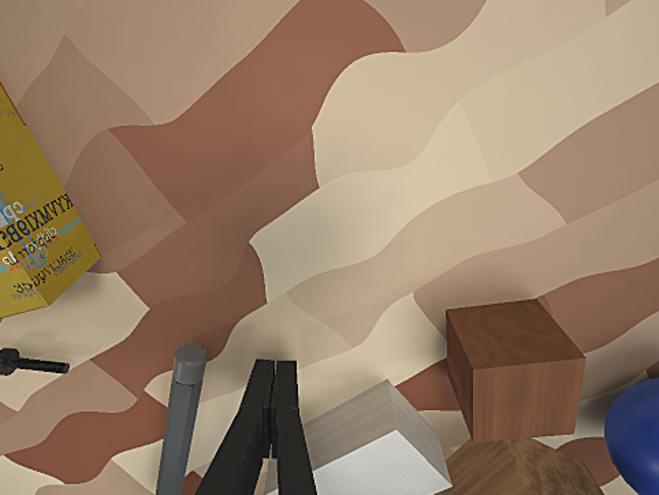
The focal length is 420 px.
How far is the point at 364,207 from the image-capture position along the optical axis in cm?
12.5

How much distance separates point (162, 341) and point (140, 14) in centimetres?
10.2

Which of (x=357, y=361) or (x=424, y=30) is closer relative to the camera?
(x=424, y=30)

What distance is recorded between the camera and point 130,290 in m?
0.136

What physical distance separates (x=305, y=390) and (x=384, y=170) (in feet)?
0.287

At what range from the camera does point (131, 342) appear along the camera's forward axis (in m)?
0.146

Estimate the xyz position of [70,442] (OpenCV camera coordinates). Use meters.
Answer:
(-0.109, 0.082, 0.168)

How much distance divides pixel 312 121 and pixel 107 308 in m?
0.094

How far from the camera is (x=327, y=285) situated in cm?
13.6

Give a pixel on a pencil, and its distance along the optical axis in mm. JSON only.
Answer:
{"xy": [179, 427], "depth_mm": 150}

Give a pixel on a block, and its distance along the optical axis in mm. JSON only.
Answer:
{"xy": [369, 458], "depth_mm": 139}

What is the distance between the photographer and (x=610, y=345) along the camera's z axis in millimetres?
147

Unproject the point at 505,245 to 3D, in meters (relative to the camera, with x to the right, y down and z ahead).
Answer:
(0.053, 0.000, 0.131)

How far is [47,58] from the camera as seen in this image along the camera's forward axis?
10.6 cm

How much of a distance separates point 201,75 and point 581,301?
0.135 meters

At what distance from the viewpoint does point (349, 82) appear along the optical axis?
0.360 ft

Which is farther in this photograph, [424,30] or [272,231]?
[272,231]

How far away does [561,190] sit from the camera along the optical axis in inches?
4.85

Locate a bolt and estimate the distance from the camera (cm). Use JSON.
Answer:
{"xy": [12, 360], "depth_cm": 14.2}
